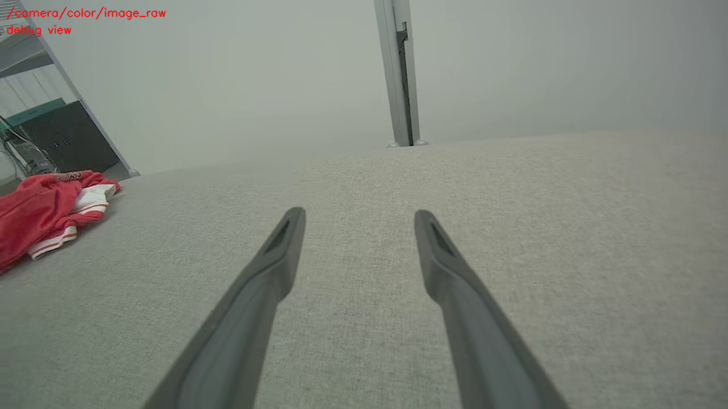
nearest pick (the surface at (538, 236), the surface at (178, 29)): the surface at (538, 236)
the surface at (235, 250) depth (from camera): 264mm
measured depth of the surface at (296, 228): 93mm
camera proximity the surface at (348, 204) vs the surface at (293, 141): the surface at (348, 204)
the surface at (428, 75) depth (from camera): 596mm
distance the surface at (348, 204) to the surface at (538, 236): 171mm
